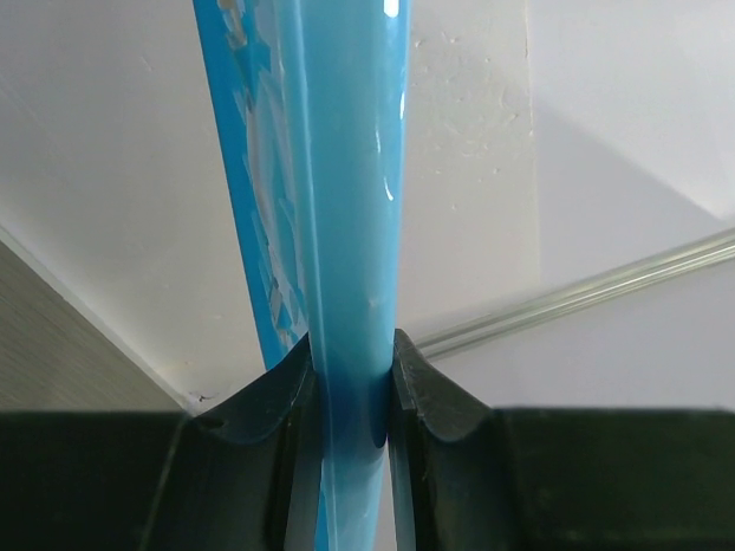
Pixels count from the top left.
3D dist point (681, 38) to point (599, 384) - 44 centimetres.
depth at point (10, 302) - 45 centimetres.
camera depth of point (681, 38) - 51 centimetres.
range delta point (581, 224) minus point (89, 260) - 12 centimetres.
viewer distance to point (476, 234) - 63 centimetres.
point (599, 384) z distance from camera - 65 centimetres.
